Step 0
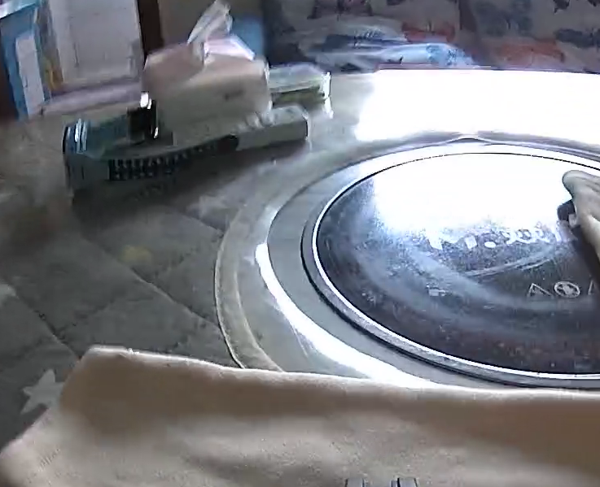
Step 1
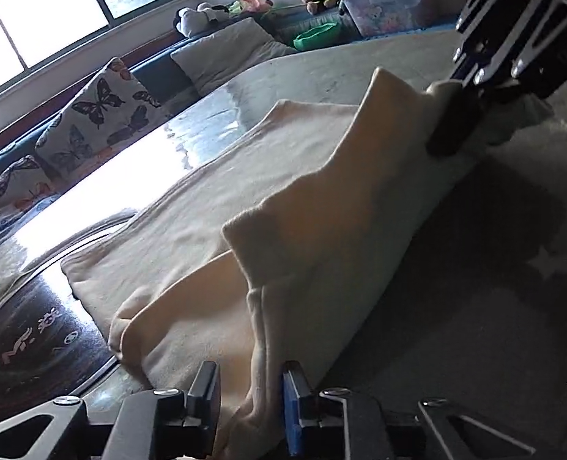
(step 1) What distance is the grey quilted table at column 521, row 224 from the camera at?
207 mm
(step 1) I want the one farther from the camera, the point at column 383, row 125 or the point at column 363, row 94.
the point at column 363, row 94
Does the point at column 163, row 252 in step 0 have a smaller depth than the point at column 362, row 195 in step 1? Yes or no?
no
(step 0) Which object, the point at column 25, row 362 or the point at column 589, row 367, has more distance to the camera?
the point at column 25, row 362
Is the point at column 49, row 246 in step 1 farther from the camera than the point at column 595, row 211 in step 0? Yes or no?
yes
